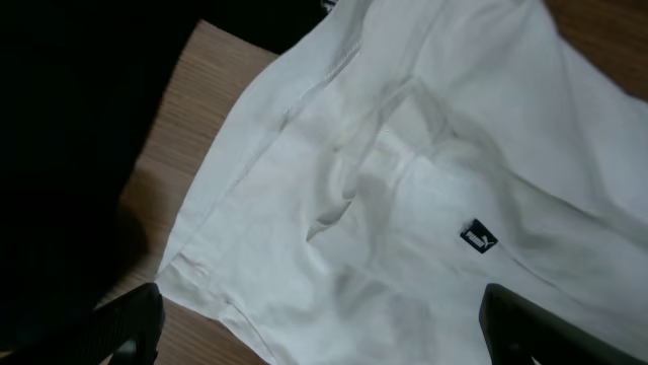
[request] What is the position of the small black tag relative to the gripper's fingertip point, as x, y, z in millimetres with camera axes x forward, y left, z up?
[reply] (96, -90, 4)
